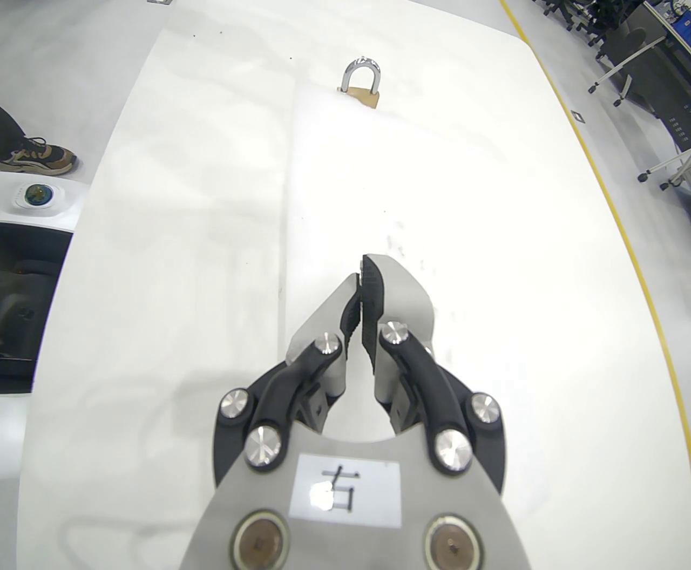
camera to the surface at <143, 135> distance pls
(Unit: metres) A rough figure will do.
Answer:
Estimated at 0.24 metres.
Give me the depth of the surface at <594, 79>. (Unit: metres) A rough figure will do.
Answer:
Depth: 2.30 metres.
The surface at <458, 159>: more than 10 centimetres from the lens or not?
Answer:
Yes.
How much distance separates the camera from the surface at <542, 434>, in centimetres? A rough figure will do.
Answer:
It's roughly 20 centimetres from the lens.
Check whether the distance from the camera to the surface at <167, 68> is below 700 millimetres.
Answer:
Yes.
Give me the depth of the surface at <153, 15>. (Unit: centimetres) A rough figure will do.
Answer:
I'd say 127 centimetres.
